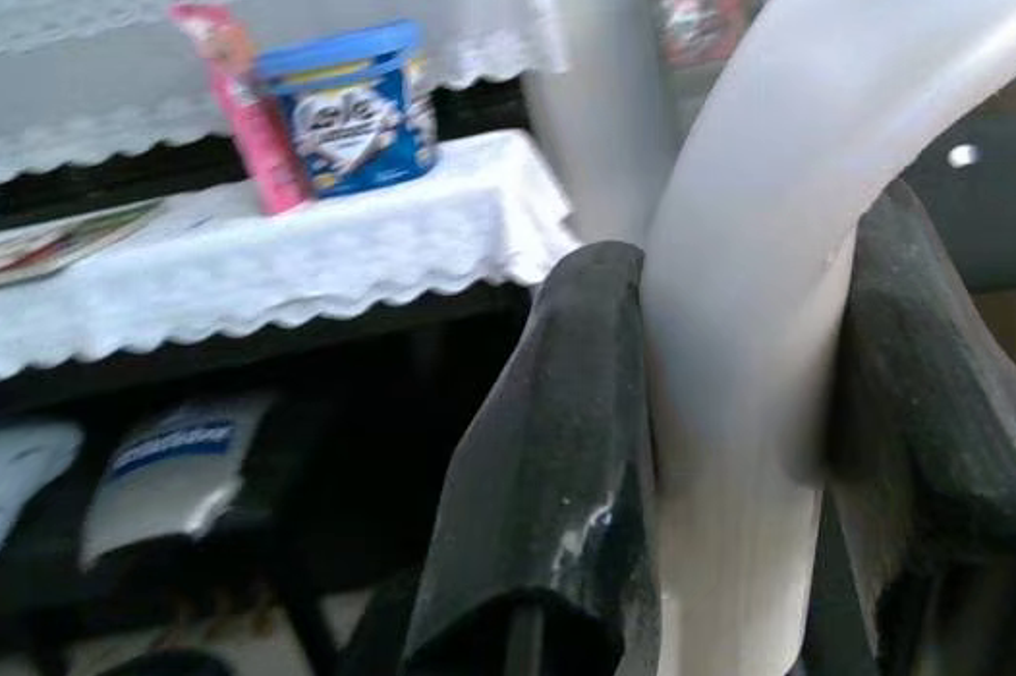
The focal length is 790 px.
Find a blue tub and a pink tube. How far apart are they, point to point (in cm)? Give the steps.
Blue tub: at (350, 103), depth ≈ 89.7 cm
Pink tube: at (234, 99), depth ≈ 87.5 cm
Offset in the image plane ≈ 12.3 cm
Depth offset = 89.7 − 87.5 = 2.2 cm
Straight-line distance = √(offset in the image plane² + depth offset²) = √(12.3² + 2.2²) = 12.5 cm
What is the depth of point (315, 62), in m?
0.89
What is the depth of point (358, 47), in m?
0.90
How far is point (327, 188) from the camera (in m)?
0.92
